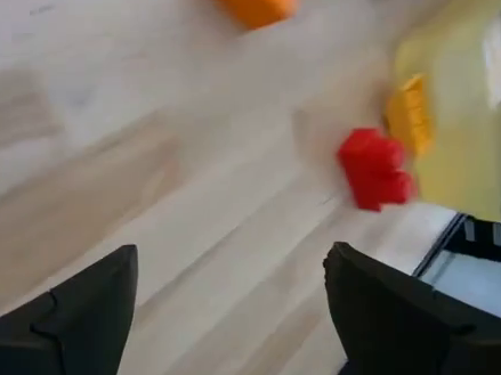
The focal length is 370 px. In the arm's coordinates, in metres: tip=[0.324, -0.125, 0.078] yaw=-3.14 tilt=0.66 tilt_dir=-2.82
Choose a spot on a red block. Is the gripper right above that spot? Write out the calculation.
Red block: pixel (370, 152)
Where the gripper would land: (110, 210)
Offset right in the image ~ 0.193 m
Offset up in the image ~ 0.024 m
Image right, in the arm's axes = (cos(yaw), sin(yaw)) = (cos(-3.14), sin(-3.14)) = (-1.000, -0.002)
Image up, in the arm's axes = (-sin(yaw), cos(yaw)) = (0.002, -1.000)
Move = offset right * image right + offset up * image up = 0.193 * (-1.000, -0.002) + 0.024 * (0.002, -1.000) = (-0.193, -0.024) m
New position = tip + move = (0.324, -0.125) + (-0.193, -0.024) = (0.131, -0.149) m
Distance to move = sqrt((-0.193)**2 + (-0.024)**2) = 0.194 m
Lined up (within 0.02 m)? 0.194 >= 0.02, so no
